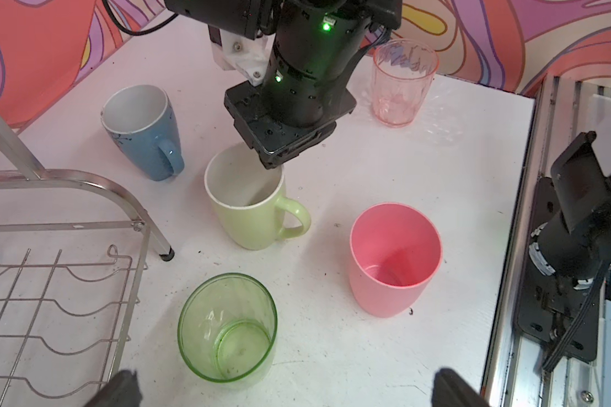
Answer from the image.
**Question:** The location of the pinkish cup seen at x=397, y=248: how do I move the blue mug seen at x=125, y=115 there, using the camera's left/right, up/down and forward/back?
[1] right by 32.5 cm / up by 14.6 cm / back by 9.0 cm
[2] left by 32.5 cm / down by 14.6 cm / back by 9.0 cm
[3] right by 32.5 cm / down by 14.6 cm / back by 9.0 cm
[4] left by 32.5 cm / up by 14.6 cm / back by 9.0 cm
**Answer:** 3

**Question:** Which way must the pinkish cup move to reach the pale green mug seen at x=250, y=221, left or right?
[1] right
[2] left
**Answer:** 2

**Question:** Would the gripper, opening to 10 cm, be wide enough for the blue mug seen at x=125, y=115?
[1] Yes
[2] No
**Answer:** 1

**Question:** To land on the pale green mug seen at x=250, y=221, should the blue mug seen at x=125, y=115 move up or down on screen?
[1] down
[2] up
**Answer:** 1

